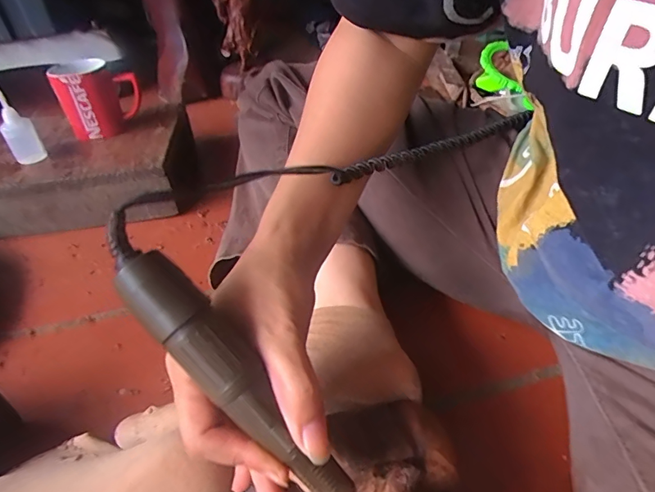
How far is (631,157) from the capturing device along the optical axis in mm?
192

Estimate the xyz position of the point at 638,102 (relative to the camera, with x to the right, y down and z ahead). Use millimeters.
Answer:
(123, -57, 178)

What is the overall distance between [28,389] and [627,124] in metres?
0.48

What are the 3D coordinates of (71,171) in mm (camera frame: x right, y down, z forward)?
(-316, -91, 548)

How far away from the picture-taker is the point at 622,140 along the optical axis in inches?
7.50

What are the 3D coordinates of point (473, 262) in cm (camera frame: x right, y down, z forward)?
(12.2, 1.3, 37.5)

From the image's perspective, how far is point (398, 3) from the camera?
28.4 centimetres

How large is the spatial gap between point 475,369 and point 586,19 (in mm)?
315

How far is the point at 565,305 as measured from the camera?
0.883 feet

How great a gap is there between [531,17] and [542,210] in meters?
0.11

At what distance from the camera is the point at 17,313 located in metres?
0.47

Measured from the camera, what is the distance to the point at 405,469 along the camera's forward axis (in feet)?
0.79

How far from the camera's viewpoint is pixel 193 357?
191 mm

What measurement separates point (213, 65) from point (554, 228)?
3.401ft

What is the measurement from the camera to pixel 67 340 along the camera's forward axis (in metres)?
0.45

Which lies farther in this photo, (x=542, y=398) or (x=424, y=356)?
(x=424, y=356)

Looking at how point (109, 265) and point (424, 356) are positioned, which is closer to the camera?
point (424, 356)

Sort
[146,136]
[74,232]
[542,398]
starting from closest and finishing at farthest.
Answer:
[542,398] < [74,232] < [146,136]

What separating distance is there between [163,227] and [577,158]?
19.87 inches

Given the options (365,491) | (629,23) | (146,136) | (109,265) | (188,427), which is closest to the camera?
(629,23)

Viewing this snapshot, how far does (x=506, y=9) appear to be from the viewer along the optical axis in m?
0.25

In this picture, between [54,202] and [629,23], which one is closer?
[629,23]

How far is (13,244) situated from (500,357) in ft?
1.97
